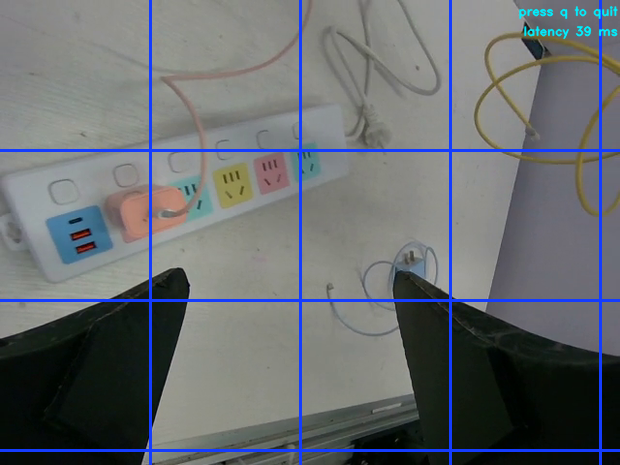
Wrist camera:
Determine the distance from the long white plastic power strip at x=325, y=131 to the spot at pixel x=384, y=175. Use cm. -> Taking depth into account, the long white plastic power strip at x=325, y=131 and the spot at pixel x=384, y=175 are 14.8 cm apart.
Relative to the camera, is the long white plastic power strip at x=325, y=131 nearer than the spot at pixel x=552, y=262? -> yes
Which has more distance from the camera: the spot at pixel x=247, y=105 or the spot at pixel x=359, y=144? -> Of the pair the spot at pixel x=359, y=144 and the spot at pixel x=247, y=105, the one farther out is the spot at pixel x=359, y=144.
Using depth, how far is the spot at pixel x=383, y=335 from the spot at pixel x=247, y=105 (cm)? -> The estimated distance from the spot at pixel x=247, y=105 to the spot at pixel x=383, y=335 is 38.0 cm.
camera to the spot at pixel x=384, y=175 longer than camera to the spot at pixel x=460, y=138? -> no
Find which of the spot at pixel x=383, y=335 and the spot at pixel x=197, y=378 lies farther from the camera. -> Depth comparison of the spot at pixel x=383, y=335 and the spot at pixel x=197, y=378: the farther is the spot at pixel x=383, y=335.
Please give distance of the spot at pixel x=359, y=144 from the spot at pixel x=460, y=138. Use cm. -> From the spot at pixel x=359, y=144 to the spot at pixel x=460, y=138 it is 23.8 cm.
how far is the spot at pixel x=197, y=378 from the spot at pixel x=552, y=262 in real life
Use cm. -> Taking depth into account, the spot at pixel x=552, y=262 and the spot at pixel x=197, y=378 are 70.1 cm apart.
